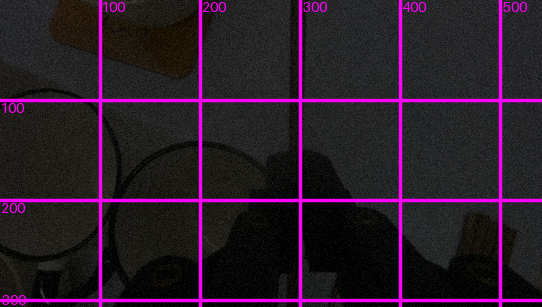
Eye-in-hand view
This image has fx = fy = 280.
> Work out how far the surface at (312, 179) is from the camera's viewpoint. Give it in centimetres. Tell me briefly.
The camera is 8.7 centimetres from the surface at (312, 179).
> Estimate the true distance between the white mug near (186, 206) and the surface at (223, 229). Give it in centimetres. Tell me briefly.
approx 3.5 centimetres
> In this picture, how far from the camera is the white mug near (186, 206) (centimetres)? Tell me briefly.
Roughly 22.0 centimetres.
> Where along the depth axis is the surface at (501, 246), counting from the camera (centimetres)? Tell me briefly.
That's 20.4 centimetres.
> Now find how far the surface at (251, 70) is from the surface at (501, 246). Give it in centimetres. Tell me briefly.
23.6 centimetres
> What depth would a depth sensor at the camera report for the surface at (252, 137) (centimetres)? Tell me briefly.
I'd estimate 23.1 centimetres.
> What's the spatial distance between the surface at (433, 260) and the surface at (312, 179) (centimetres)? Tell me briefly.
approx 18.5 centimetres
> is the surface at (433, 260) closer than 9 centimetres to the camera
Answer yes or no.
no
